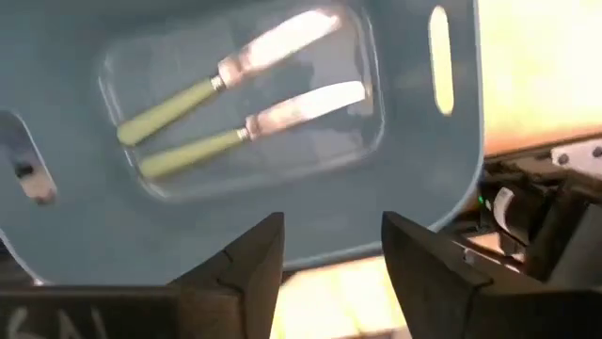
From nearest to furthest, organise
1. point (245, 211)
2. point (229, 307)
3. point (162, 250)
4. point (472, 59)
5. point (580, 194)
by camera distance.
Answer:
point (229, 307) → point (472, 59) → point (580, 194) → point (162, 250) → point (245, 211)

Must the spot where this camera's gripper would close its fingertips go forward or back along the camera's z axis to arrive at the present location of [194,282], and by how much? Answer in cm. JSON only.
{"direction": "back", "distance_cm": 5.1}

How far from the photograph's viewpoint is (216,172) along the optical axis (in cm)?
27.0

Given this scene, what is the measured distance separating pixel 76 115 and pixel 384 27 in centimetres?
24.6

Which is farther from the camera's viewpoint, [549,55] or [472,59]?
[549,55]

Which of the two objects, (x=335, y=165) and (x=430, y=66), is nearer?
(x=430, y=66)

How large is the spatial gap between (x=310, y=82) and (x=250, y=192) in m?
0.108

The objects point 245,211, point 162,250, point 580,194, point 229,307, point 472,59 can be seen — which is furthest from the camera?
point 245,211

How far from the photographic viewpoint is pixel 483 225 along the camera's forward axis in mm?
282

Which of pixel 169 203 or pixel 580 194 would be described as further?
pixel 169 203

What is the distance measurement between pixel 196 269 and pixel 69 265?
0.168 m

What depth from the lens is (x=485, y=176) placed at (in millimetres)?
264

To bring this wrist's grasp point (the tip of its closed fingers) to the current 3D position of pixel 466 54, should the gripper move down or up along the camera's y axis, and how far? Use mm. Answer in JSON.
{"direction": "up", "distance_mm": 77}

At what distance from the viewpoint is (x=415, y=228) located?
89mm

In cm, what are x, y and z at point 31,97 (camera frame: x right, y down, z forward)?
(-17.7, -4.7, 19.5)

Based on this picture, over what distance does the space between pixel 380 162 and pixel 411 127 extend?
1.52 inches

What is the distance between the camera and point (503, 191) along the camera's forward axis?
0.256 meters

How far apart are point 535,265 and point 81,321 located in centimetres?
23.1

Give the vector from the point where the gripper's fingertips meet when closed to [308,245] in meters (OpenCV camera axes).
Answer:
(-0.008, 0.025, 0.069)

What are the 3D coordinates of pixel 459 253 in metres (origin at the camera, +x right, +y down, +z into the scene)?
(0.037, 0.020, 0.071)

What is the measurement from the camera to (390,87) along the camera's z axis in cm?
24.7

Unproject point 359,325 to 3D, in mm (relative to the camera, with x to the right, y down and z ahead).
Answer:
(64, 176, 343)

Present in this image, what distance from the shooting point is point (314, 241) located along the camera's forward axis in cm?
18.1

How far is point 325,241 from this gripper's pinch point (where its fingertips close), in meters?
0.074

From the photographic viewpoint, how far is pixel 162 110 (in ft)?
0.841

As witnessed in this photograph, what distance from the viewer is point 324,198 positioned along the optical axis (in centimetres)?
23.1

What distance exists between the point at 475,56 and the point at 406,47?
2.86 inches
